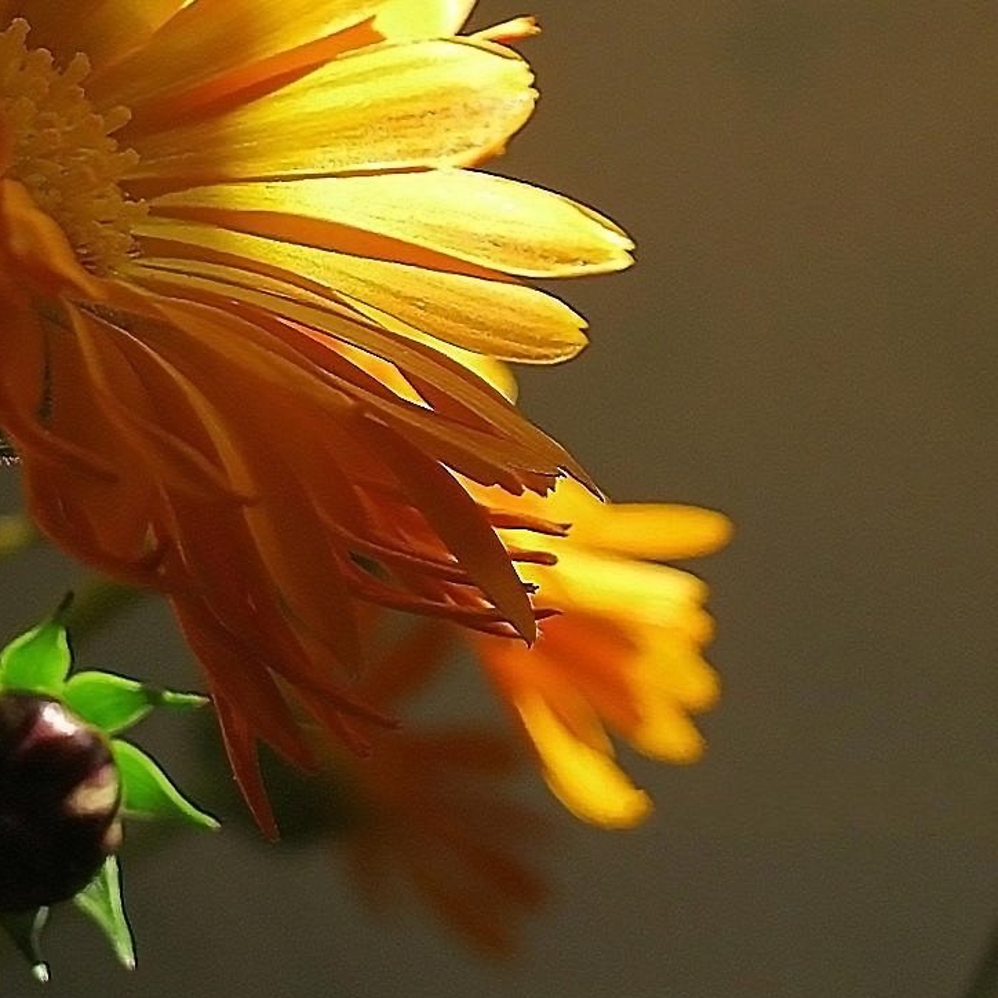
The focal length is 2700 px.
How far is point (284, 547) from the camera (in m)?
0.108
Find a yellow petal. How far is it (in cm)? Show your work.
Position in the image: (423, 219)
Endpoints: (159, 201), (630, 241)
Size in the image = √((630 − 159)² + (241 − 201)²) = 473 px
Physical size ≈ 2.2 cm
Distance from the camera = focal length × physical size / size in the image = 2700 × 2.2 / 473 = 12.6 cm
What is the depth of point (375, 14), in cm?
13.3
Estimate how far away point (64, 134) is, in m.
0.144
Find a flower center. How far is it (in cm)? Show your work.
Position in the image: (66, 146)
Endpoints: (6, 29), (121, 261)
Size in the image = √((121 − 6)² + (261 − 29)²) = 259 px
Physical size ≈ 1.4 cm
Distance from the camera = focal length × physical size / size in the image = 2700 × 1.4 / 259 = 14.6 cm
